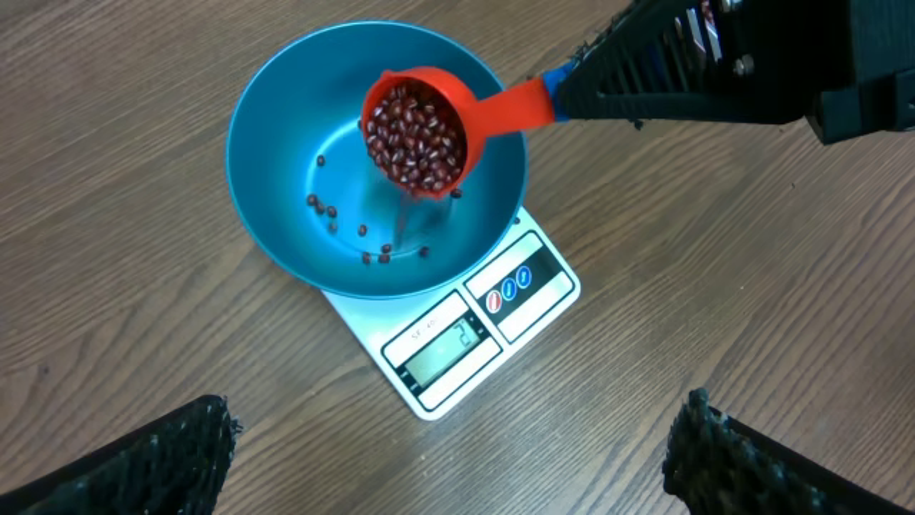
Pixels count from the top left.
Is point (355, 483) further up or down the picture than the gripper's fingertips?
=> down
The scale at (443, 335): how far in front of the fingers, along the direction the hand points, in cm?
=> 19.4 centimeters
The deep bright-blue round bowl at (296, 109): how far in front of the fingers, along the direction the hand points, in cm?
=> 23.4 centimeters
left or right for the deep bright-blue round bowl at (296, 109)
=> left
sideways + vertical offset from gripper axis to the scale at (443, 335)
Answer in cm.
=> left: 1.1 centimeters and down: 11.7 centimeters
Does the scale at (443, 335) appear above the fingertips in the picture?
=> yes
